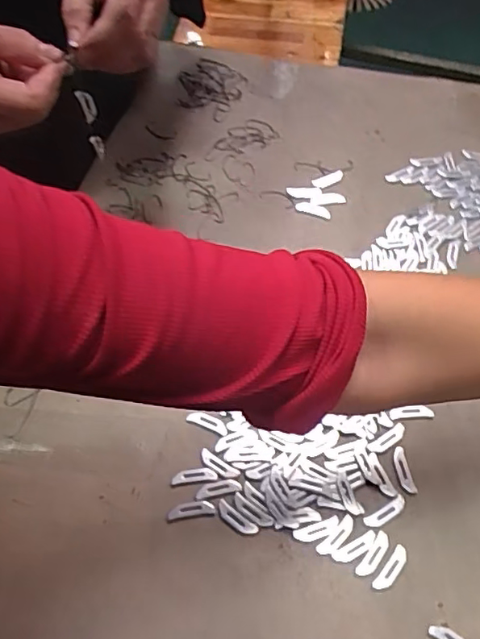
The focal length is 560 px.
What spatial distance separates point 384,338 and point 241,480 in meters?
0.209

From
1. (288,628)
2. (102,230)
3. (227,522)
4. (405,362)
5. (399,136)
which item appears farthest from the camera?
(399,136)

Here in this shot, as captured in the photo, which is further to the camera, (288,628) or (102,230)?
(288,628)

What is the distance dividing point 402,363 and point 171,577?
0.797ft

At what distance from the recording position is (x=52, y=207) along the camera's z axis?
0.701ft

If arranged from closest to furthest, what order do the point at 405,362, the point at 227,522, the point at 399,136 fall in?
the point at 405,362 < the point at 227,522 < the point at 399,136

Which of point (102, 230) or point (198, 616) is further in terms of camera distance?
point (198, 616)

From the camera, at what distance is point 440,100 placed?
0.627 metres

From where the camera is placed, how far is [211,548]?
0.408 meters

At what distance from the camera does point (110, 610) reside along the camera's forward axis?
0.392m

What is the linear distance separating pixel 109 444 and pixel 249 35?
78.7 centimetres

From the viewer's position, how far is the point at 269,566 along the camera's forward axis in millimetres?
398

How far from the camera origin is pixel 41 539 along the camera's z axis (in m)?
0.421

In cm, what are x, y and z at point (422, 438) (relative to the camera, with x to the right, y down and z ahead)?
(14.8, 9.7, 43.9)

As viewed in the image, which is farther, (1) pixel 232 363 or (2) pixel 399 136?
(2) pixel 399 136

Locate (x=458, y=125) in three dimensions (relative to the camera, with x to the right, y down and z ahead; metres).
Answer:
(0.248, -0.220, 0.617)

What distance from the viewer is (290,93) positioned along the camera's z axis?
0.657 meters

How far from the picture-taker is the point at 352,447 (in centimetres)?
43.4

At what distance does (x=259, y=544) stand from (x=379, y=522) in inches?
3.58

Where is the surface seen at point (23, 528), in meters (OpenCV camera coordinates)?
(-0.161, 0.157, 0.427)

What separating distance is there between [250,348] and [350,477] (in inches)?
9.29

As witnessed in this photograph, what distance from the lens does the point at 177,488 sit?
43.0 centimetres

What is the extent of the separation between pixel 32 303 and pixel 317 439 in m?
0.293
